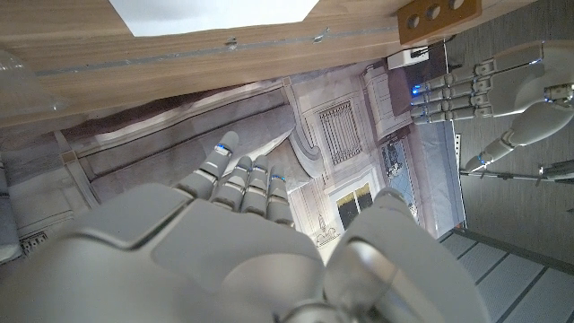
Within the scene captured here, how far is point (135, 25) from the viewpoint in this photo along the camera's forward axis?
7.96 inches

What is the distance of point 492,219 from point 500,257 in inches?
11.14

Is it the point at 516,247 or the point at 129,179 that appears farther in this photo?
the point at 516,247

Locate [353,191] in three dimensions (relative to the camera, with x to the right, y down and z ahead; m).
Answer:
(0.275, 0.090, 0.773)

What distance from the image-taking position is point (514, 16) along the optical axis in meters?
1.258

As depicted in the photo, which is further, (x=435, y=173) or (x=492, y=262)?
(x=492, y=262)

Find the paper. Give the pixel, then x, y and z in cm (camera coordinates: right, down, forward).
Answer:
(215, 13), at (-7.4, -15.5, 21.8)

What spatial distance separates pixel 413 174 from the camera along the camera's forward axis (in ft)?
2.961

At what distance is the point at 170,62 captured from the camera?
311 millimetres

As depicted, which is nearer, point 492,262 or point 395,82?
point 395,82

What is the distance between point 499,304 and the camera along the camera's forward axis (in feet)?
4.392

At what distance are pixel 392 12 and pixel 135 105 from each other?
1.941 ft

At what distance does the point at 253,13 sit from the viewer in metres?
0.236

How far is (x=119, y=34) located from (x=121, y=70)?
0.109 m

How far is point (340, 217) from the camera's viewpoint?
76.2 centimetres

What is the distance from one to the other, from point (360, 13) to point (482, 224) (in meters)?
2.295

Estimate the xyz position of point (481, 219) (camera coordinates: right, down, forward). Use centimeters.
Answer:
(174.7, 43.2, 175.3)

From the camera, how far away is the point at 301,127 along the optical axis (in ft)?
2.220
